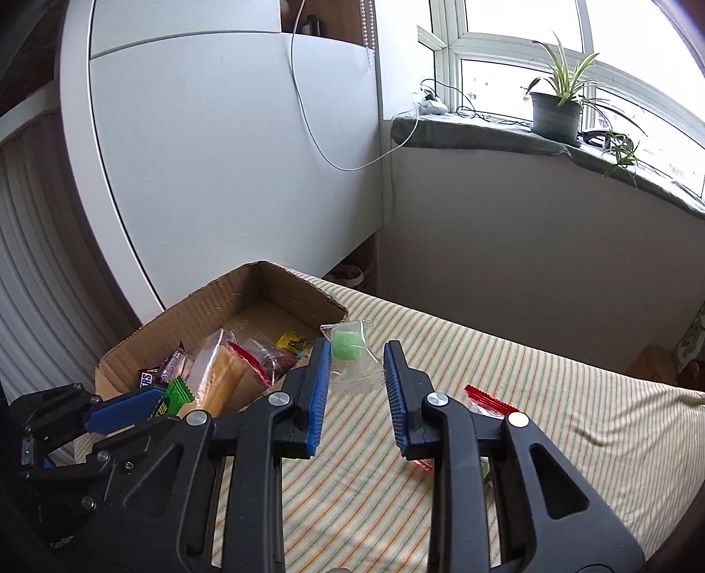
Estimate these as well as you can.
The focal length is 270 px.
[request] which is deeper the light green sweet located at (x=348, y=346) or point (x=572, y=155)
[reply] Between the light green sweet located at (x=348, y=346) and point (x=572, y=155), the more distant from the lens is point (x=572, y=155).
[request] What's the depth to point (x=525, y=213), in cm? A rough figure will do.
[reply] Point (x=525, y=213) lies at roughly 54 centimetres from the camera.
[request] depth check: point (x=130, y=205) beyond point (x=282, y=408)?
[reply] Yes.
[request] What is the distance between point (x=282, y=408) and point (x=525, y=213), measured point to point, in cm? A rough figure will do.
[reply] The distance from point (x=282, y=408) to point (x=525, y=213) is 66 centimetres.
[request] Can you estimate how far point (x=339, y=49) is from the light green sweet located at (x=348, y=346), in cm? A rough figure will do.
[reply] The direct distance between the light green sweet located at (x=348, y=346) and point (x=339, y=49) works out to 58 centimetres.
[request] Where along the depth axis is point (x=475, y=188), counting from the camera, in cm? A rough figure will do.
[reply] In this image, the depth of point (x=475, y=188) is roughly 58 centimetres.
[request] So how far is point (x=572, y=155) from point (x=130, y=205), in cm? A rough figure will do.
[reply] The actual distance between point (x=572, y=155) and point (x=130, y=205) is close to 77 centimetres.
